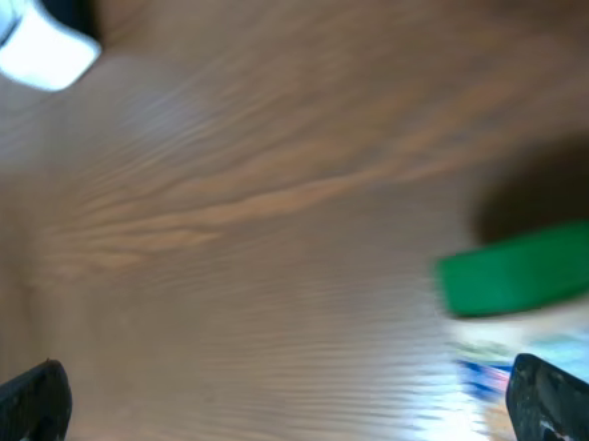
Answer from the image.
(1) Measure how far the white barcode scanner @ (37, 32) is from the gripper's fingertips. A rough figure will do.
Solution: 40 cm.
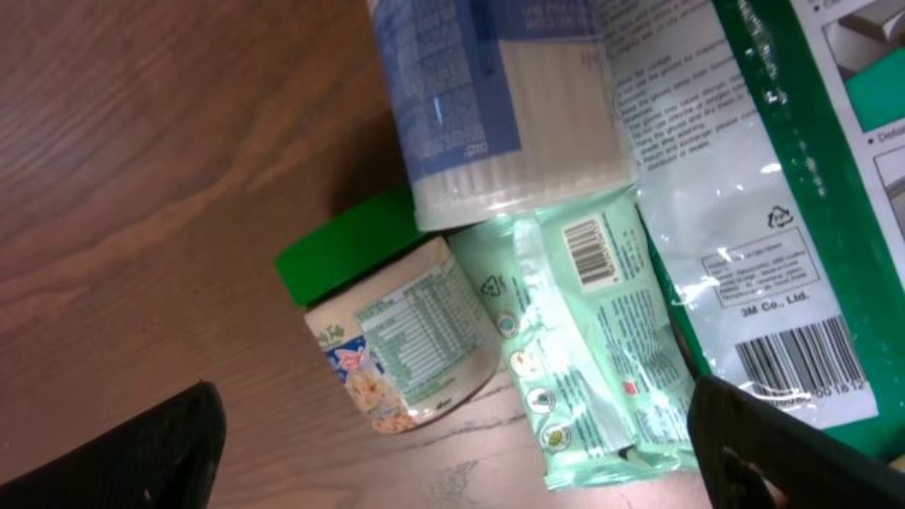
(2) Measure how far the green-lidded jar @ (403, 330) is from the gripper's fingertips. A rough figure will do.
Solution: 7 cm.
